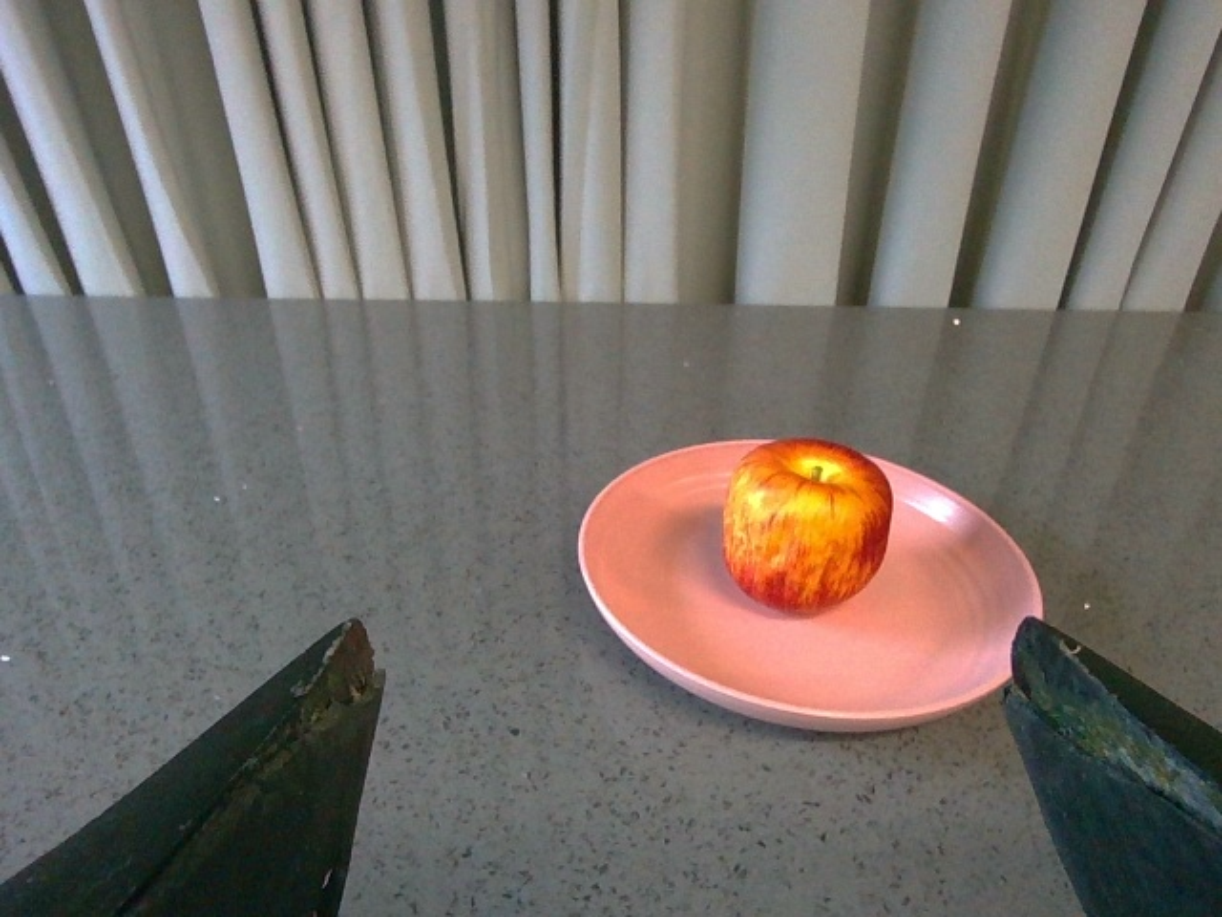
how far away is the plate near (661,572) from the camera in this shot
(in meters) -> 0.349 meters
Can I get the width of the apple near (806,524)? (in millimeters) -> 65 millimeters
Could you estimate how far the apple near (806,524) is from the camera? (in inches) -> 11.4 inches
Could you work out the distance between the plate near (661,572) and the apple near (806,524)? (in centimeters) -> 8.2 centimeters
